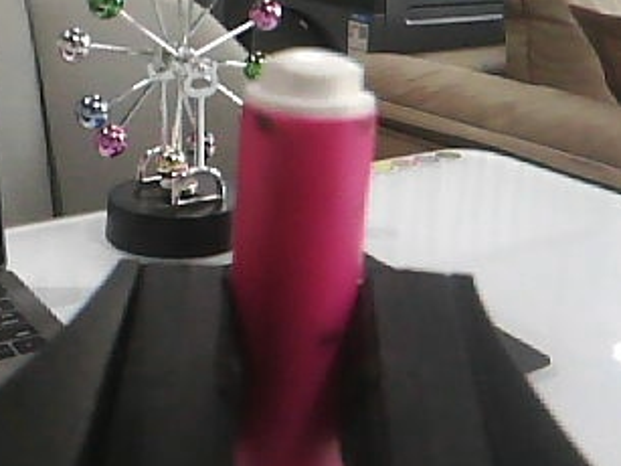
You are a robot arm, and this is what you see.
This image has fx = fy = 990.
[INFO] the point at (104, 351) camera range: 3.7 inches
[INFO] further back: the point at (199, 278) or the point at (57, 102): the point at (57, 102)
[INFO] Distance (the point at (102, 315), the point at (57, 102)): 34.2 inches
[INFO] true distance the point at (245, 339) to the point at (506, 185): 31.2 inches
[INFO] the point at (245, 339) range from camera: 4.3 inches
